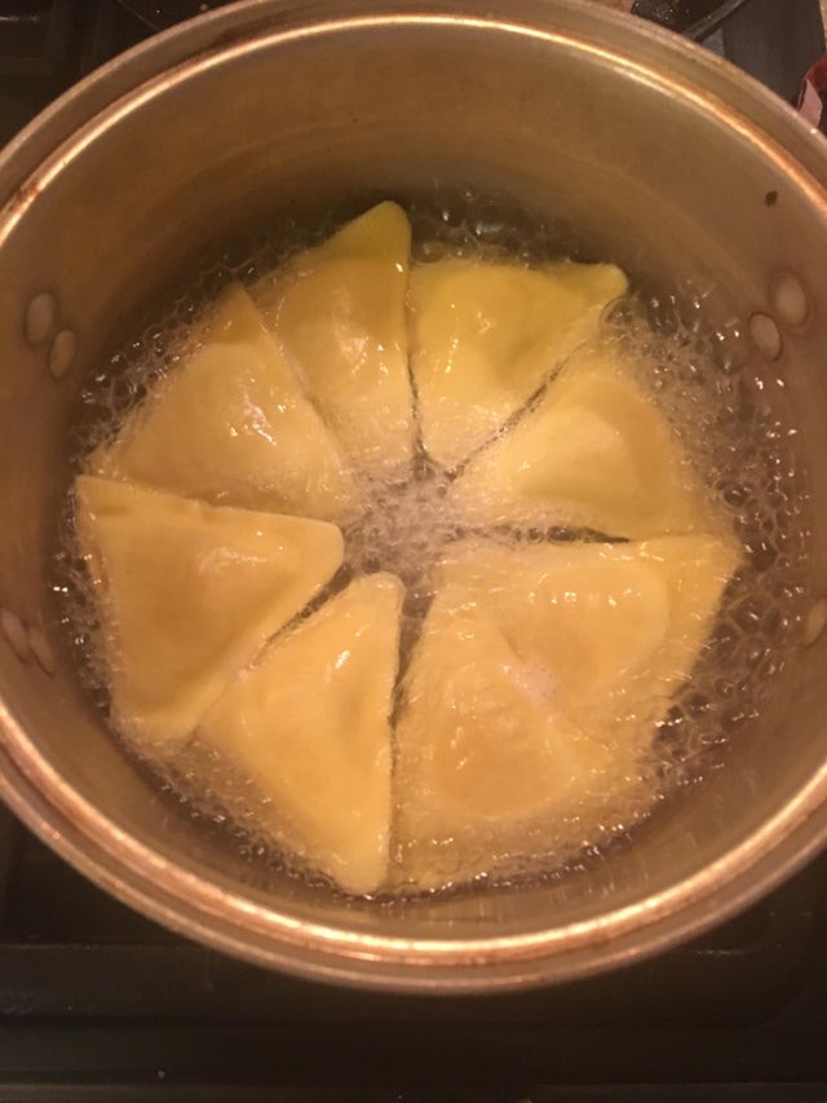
estimated width of the ravioli arranged in circle at (x=344, y=636): 15 centimetres
